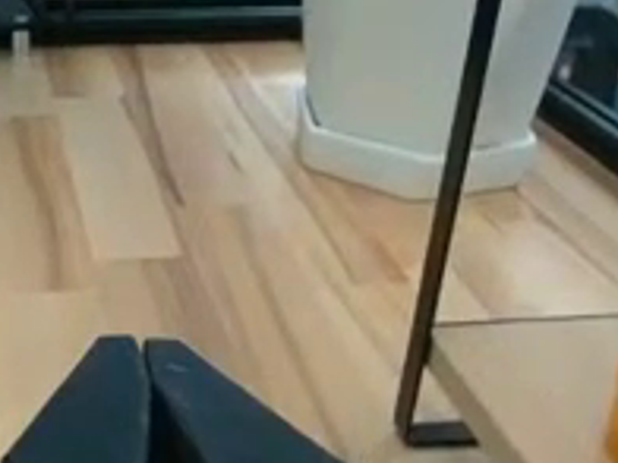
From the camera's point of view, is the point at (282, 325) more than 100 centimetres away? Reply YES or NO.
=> NO
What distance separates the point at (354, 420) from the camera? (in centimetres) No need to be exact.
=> 38 centimetres
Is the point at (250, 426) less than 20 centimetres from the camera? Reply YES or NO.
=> YES
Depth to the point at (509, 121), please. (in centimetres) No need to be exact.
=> 57 centimetres
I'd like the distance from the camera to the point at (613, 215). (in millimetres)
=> 562 millimetres
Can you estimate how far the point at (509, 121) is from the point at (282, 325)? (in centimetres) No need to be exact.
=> 20 centimetres
